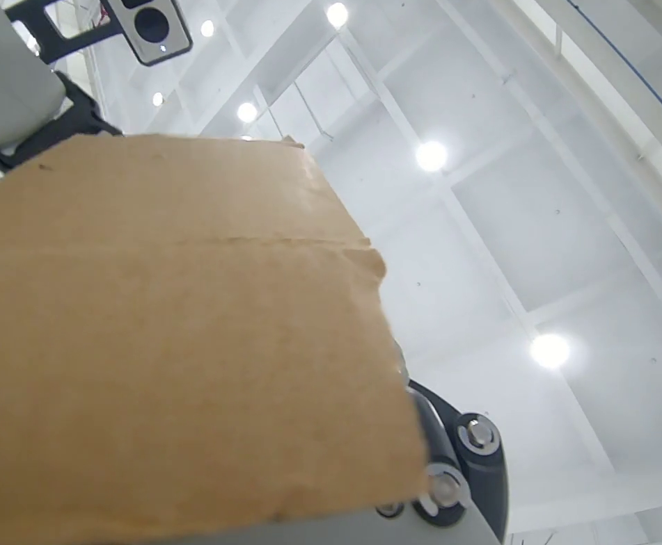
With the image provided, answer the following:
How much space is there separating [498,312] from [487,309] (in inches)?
5.06

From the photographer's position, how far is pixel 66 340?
0.06 metres

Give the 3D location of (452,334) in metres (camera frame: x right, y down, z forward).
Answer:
(1.669, 0.858, 4.665)

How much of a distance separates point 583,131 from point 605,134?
0.40 m

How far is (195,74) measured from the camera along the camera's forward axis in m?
5.90

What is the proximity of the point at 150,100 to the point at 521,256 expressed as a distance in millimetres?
7119

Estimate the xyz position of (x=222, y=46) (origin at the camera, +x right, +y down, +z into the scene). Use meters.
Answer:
(-1.913, -3.992, 5.609)

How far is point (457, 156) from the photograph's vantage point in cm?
442.2

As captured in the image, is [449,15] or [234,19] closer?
[449,15]

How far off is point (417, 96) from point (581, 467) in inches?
206.97

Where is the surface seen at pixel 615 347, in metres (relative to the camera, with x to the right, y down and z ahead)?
(3.414, 0.896, 3.977)

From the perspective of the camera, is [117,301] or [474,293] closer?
[117,301]

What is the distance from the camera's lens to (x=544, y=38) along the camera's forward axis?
11.858ft

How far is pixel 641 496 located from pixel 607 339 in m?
1.88

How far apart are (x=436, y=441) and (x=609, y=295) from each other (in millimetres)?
5125

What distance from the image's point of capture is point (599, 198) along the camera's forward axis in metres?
3.89

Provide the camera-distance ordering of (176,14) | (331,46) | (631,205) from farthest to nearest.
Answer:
(331,46) → (631,205) → (176,14)

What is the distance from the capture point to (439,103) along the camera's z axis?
4.45 m

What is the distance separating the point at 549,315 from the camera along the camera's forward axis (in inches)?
165.96

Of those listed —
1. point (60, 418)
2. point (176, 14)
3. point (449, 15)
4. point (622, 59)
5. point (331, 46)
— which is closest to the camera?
point (60, 418)

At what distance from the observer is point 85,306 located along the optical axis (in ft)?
0.19

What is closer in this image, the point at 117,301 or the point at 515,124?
the point at 117,301

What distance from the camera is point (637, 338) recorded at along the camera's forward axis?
152.93 inches
